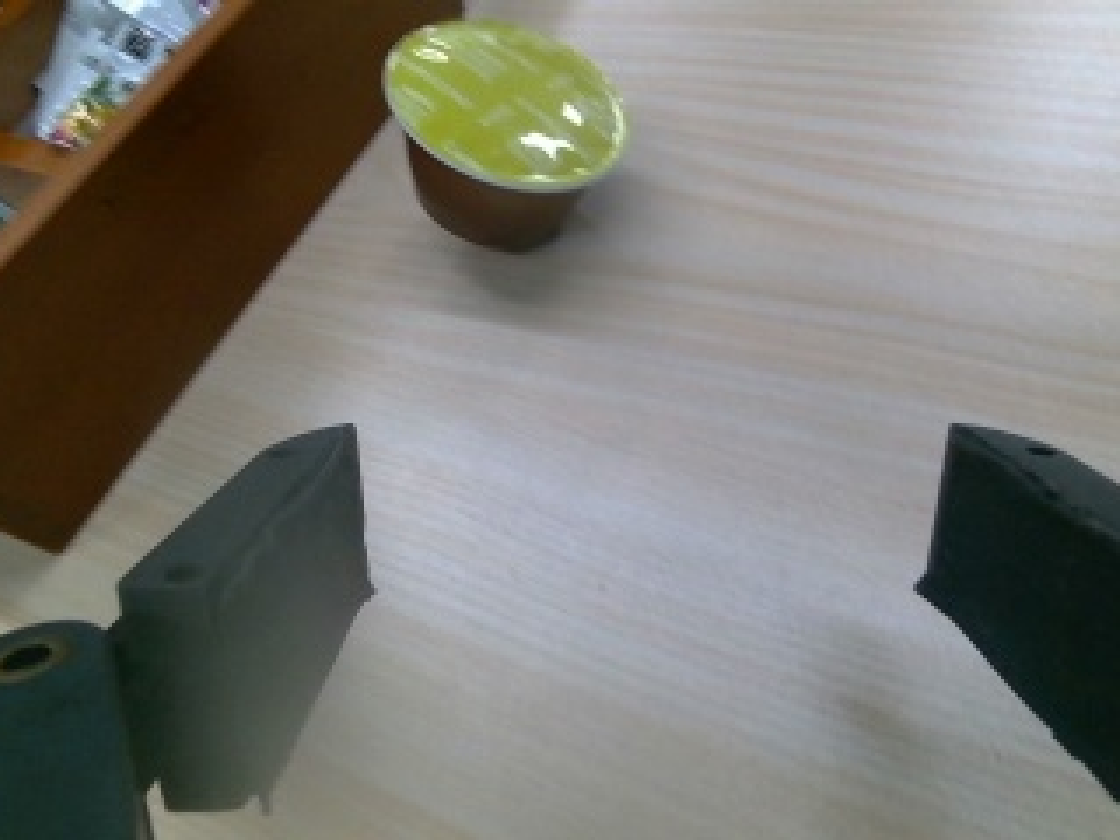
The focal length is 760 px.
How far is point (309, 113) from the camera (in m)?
0.191
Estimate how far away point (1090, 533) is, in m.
0.071
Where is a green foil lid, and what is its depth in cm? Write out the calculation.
Location: (505, 103)
Opposite edges: (386, 65), (622, 143)
Size in the image = √((622 − 386)² + (143 − 65)²) = 249 px
True size ≈ 5.1 cm
Depth = focal length × true size / size in the image = 760 × 5.1 / 249 = 15.6 cm
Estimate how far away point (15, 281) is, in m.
0.137
